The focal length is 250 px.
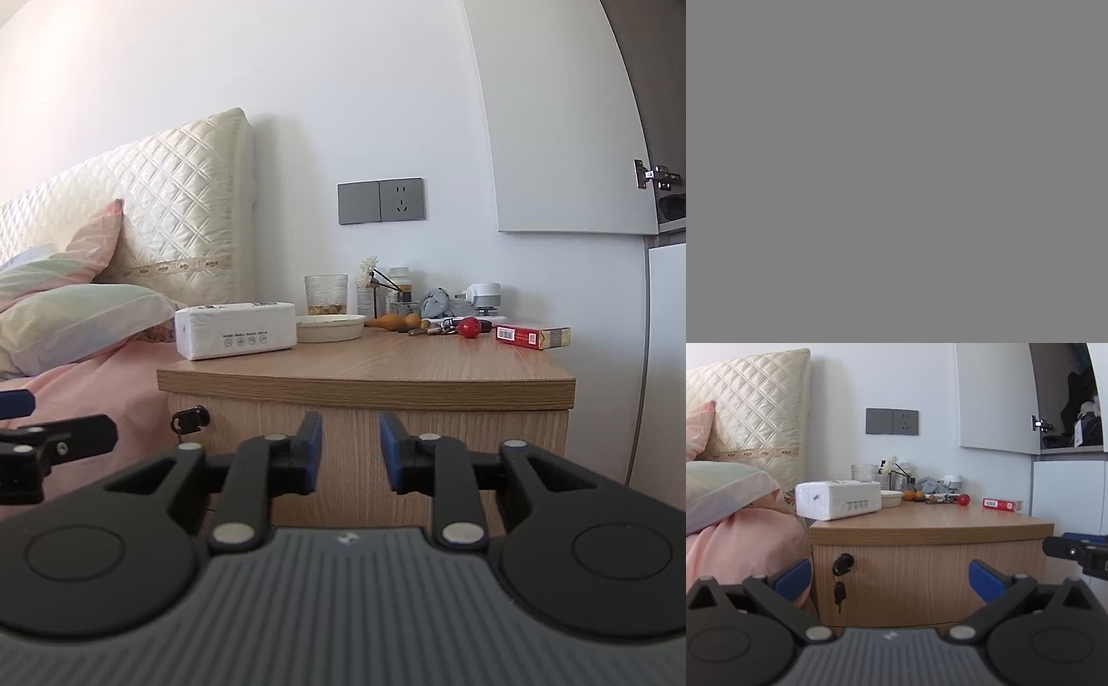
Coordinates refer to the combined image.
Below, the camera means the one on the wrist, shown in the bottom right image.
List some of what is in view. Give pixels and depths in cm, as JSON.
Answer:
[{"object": "bed", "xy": [713, 548], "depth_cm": 24.9}, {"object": "drawer", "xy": [927, 581], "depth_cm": 35.9}, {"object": "lock", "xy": [843, 563], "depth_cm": 32.2}, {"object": "pillow", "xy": [696, 495], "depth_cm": 28.3}, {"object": "key", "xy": [839, 593], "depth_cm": 31.9}]

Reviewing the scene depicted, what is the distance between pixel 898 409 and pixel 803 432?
12.28 inches

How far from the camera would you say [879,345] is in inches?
27.07

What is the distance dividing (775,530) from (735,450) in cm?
30.9

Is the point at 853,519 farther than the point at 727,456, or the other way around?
the point at 727,456

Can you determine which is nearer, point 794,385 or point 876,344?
point 794,385

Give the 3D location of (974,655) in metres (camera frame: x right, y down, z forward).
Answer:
(0.019, 0.035, 0.051)

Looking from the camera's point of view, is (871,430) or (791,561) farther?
(871,430)

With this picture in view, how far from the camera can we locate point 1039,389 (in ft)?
2.497

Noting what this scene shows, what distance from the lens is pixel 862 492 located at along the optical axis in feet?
1.357

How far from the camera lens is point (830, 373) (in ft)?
2.244

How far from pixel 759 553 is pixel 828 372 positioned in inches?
24.97

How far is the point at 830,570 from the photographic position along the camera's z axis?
13.37 inches

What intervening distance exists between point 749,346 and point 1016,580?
1.002 meters

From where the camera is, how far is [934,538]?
0.340 meters

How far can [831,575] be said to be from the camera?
1.119 ft

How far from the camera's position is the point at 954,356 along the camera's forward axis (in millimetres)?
725

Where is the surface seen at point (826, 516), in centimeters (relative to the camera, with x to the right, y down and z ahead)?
(-10.6, 0.4, 35.7)
